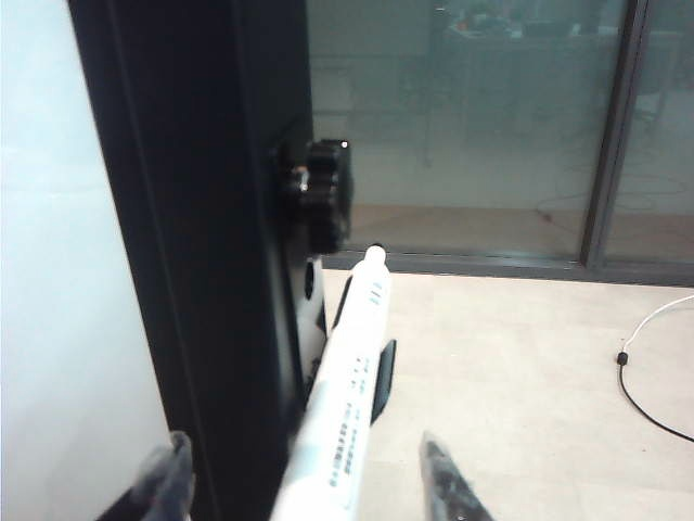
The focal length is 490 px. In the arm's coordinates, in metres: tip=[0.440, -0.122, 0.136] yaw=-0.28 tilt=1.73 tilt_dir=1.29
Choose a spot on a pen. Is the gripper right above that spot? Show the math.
Pen: pixel (345, 403)
Spot straight below the gripper: (307, 451)
Offset right in the picture ≈ 0.007 m
Offset up in the picture ≈ 0.012 m
Picture right, in the arm's axes = (cos(yaw), sin(yaw)) = (cos(-0.28), sin(-0.28)) = (0.961, -0.276)
Picture up, in the arm's axes = (-sin(yaw), cos(yaw)) = (0.276, 0.961)
Move = offset right × picture right + offset up × picture up = 0.007 × (0.961, -0.276) + 0.012 × (0.276, 0.961) = (0.010, 0.010) m
Goal = tip + move = (0.440, -0.122) + (0.010, 0.010) = (0.450, -0.112) m
Distance to move = √(0.010² + 0.010²) = 0.014 m
Lined up (within 0.02 m)? 0.014 < 0.02, so yes
